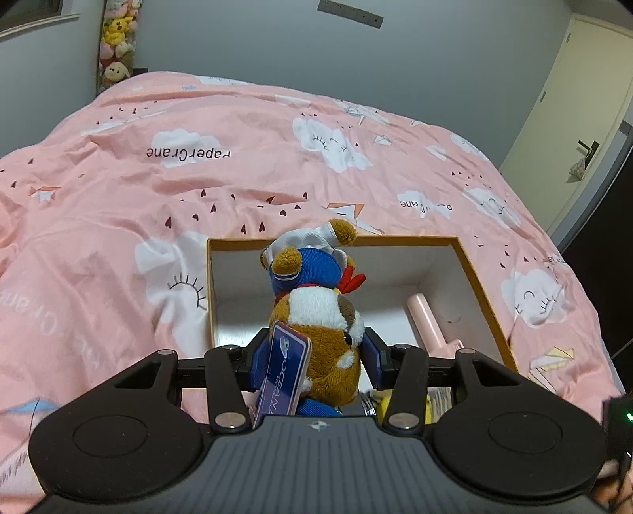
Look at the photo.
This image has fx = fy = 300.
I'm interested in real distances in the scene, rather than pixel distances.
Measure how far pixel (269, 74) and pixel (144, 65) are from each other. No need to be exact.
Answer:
The vector from pixel (269, 74) to pixel (144, 65) has a length of 41 in.
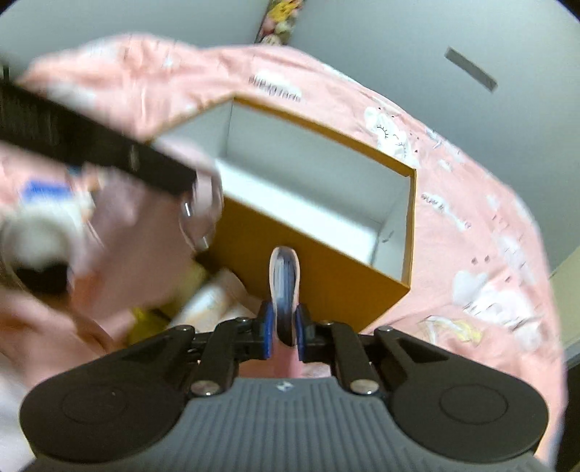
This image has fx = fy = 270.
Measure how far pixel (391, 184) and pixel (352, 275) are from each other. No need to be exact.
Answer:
The vector from pixel (391, 184) to pixel (352, 275) has a length of 8 in.
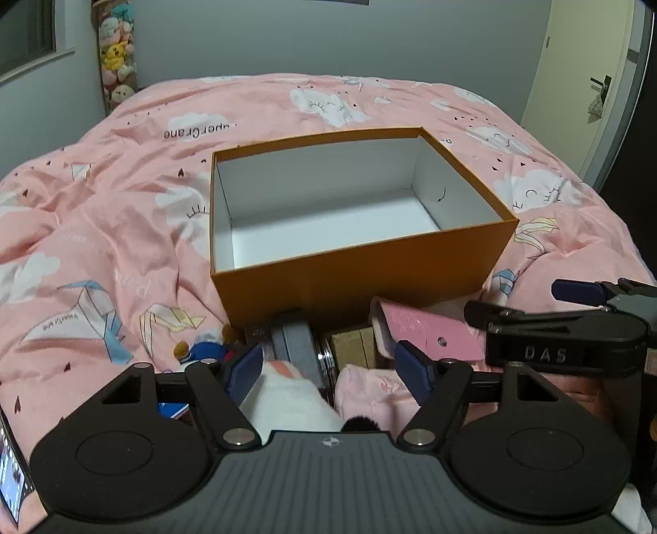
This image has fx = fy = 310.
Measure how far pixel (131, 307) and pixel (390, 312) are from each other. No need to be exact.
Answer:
The vector from pixel (131, 307) to pixel (390, 312) has a length of 11 in.
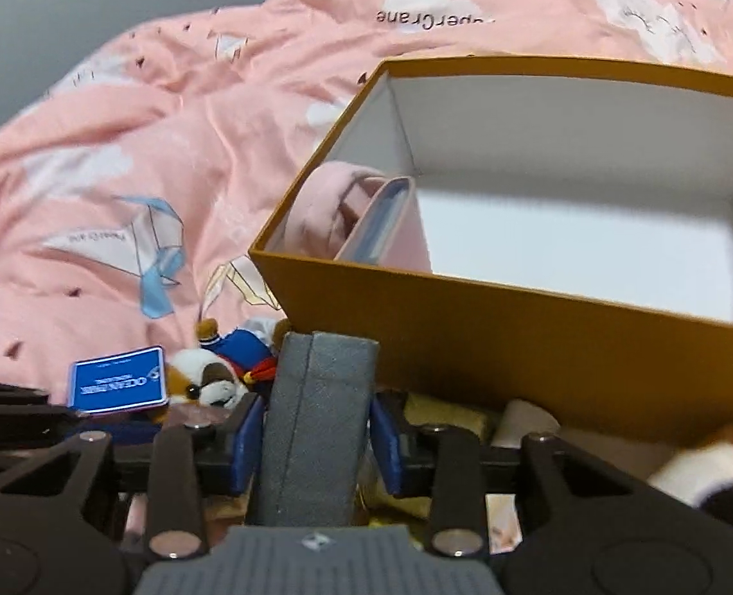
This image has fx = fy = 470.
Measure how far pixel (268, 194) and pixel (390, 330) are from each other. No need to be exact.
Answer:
The vector from pixel (268, 194) to pixel (390, 330) has a length of 9 in.
